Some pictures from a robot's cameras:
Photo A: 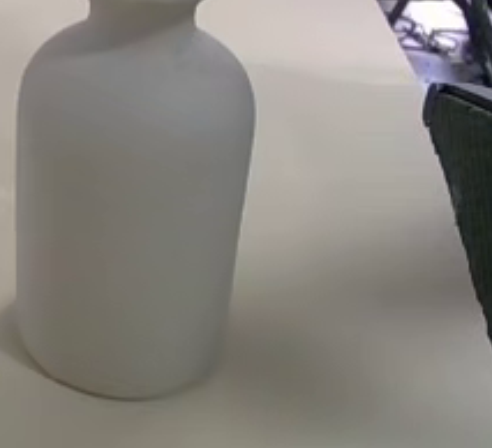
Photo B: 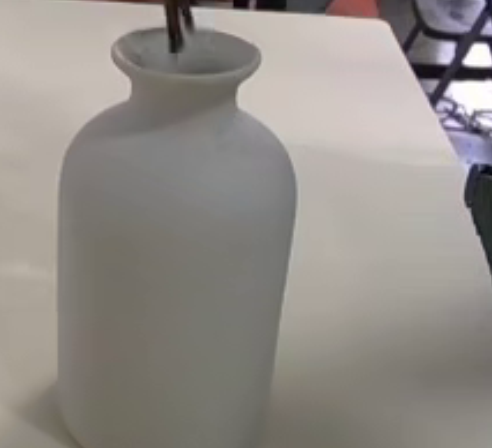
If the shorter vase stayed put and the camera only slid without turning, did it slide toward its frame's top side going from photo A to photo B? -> Yes
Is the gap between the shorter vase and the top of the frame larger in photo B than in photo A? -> Yes
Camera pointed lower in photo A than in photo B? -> Yes
